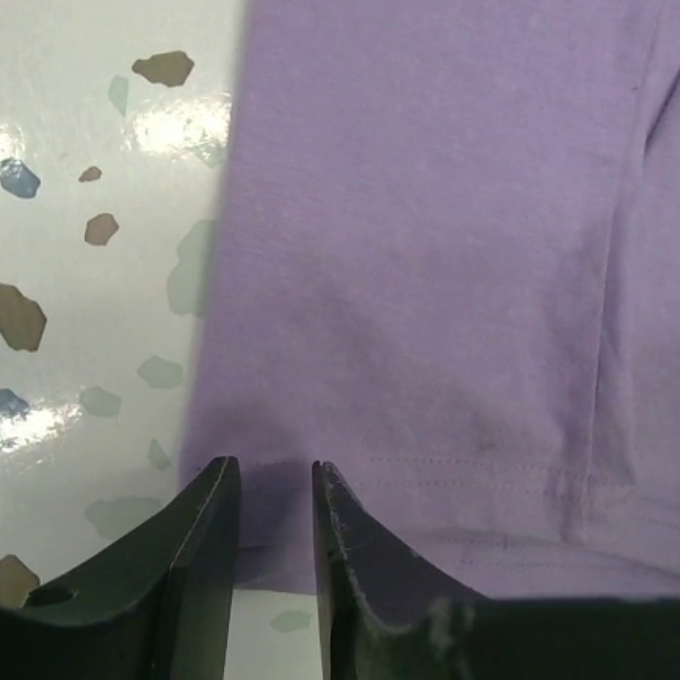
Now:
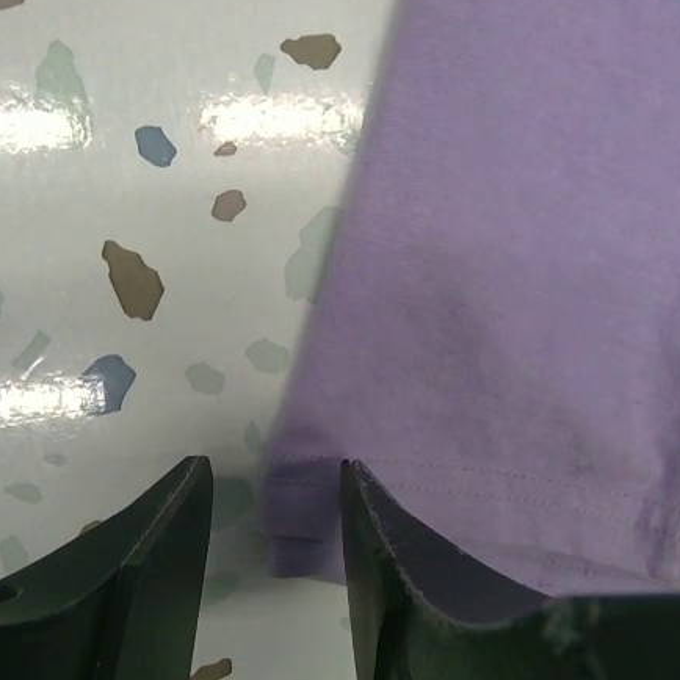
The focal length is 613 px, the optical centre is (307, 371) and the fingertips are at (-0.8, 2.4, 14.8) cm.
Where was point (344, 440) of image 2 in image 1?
[250, 446]
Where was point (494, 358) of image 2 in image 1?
[385, 349]
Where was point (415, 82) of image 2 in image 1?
[269, 91]
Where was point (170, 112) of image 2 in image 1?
[27, 142]
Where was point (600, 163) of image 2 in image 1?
[464, 151]
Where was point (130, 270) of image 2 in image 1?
[9, 303]
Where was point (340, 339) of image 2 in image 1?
[231, 348]
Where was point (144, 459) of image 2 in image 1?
[51, 489]
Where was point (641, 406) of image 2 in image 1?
[534, 380]
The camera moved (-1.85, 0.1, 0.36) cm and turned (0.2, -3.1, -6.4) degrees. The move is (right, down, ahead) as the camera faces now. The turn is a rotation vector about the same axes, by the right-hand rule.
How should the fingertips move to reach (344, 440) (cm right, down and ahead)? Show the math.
Match in image 1: (250, 446)
Lens distortion: small
With the camera's turn undone = (250, 446) rotated by (-0.2, 3.1, 6.4) degrees = (275, 443)
Parallax in x = 275 - 344 = -69 px
Pixels from centre = 275 - 307 = -32 px
Depth = (focal length * move right - pixels from centre * move ahead) / parallax = (613 * (-1.85) - (-32) * 0.36) / (-69) = (-1134.05 - (-11.52)) / (-69) = -1122.53 / (-69) = 16.3 cm
Right of the camera = (x - centre x) * depth / focal length = (344 - 307) * 16.3 / 613 = 1.0 cm
Down from the camera = (y - centre y) * depth / focal length = (440 - 371) * 16.3 / 613 = 1.8 cm
Offset = (right, down, depth) - fingertips = (1.0, 1.8, 16.3) - (-0.8, 2.4, 14.8) = (1.8, -0.6, 1.5) cm
Would closing now pinch that exact spot? maybe
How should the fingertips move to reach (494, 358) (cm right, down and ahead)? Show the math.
Match in image 1: (385, 349)
Lens distortion: small
With the camera's turn undone = (385, 349) rotated by (-0.2, 3.1, 6.4) degrees = (421, 362)
Parallax in x = 421 - 494 = -73 px
Pixels from centre = 421 - 307 = 114 px
Depth = (focal length * move right - pixels from centre * move ahead) / parallax = (613 * (-1.85) - 114 * 0.36) / (-73) = (-1134.05 - 41.04) / (-73) = -1175.09 / (-73) = 16.1 cm
Right of the camera = (x - centre x) * depth / focal length = (494 - 307) * 16.1 / 613 = 4.9 cm
Down from the camera = (y - centre y) * depth / focal length = (358 - 371) * 16.1 / 613 = -0.3 cm
Offset = (right, down, depth) - fingertips = (4.9, -0.3, 16.1) - (-0.8, 2.4, 14.8) = (5.7, -2.7, 1.3) cm
Would closing now pinch that exact spot? no
